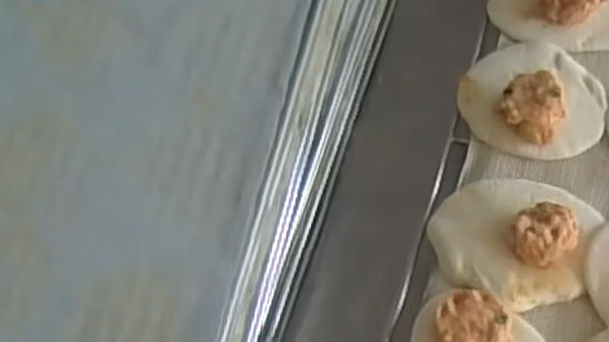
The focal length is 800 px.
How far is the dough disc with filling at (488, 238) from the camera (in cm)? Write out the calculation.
Endpoints: (427, 224), (602, 224)
True span ≈ 10.3 cm
Span in the image = 602 − 427 = 175 px
Depth = focal length × true span ÷ span in the image = 800 × 10.3 ÷ 175 = 47.1 cm
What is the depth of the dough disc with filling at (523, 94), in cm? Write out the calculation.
Endpoints: (456, 101), (607, 101)
True span ≈ 9.8 cm
Span in the image = 607 − 456 = 151 px
Depth = focal length × true span ÷ span in the image = 800 × 9.8 ÷ 151 = 51.9 cm
